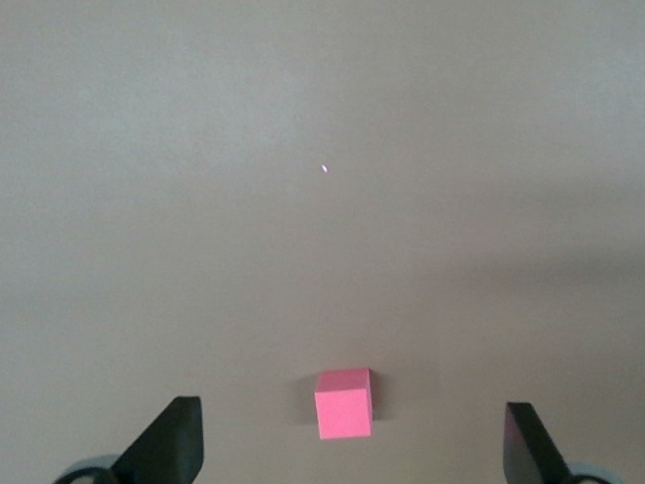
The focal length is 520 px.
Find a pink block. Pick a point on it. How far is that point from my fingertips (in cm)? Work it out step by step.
Where the fingertips would meet: pixel (354, 428), depth ≈ 16.4 cm
Pink block: pixel (343, 393), depth ≈ 59.2 cm
Forward = object depth - fingertip depth = 59.2 - 16.4 = 42.8 cm
Right of the fingertips ≈ -4.0 cm
Down from the fingertips ≈ 12.2 cm
Straight-line distance = sqrt(forward^2 + right^2 + down^2) = sqrt(42.8^2 + (-4.0)^2 + 12.2^2) = 44.7 cm
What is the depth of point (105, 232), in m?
0.614
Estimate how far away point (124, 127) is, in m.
0.593
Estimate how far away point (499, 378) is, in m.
0.650
